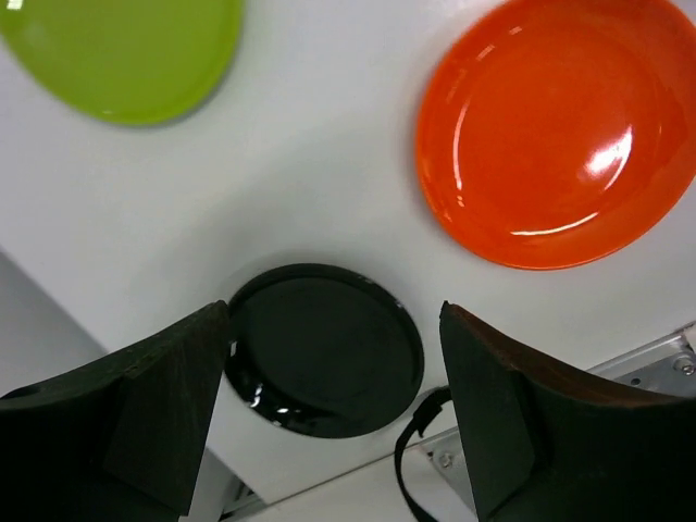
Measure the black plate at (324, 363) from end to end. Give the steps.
Actual span: about 13.6 cm
Edge pixels: (237, 345), (423, 357)
Span in pixels = sqrt((423 - 237)^2 + (357 - 345)^2) = 186 px
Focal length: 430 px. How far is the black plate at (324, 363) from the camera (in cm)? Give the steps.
Depth = focal length * actual span / span in pixels = 430 * 13.6 / 186 = 31.4 cm
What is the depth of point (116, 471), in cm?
8.0
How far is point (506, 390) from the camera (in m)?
0.087
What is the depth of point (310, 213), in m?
0.280
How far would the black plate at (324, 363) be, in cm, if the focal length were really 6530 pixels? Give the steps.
Depth = focal length * actual span / span in pixels = 6530 * 13.6 / 186 = 477.5 cm
